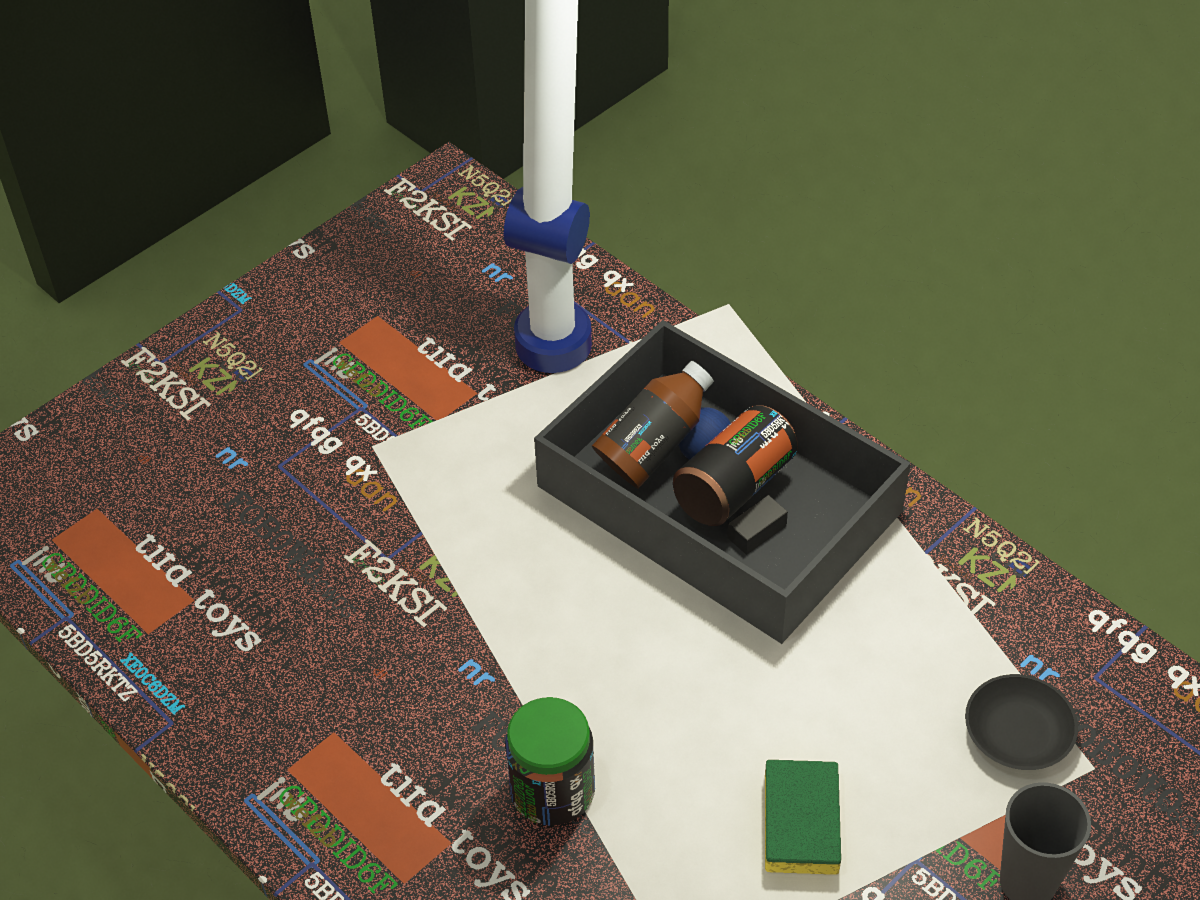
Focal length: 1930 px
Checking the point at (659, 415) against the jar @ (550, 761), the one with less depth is the jar @ (550, 761).
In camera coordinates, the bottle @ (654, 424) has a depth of 1.85 meters.
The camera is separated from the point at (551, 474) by 1.89 meters.
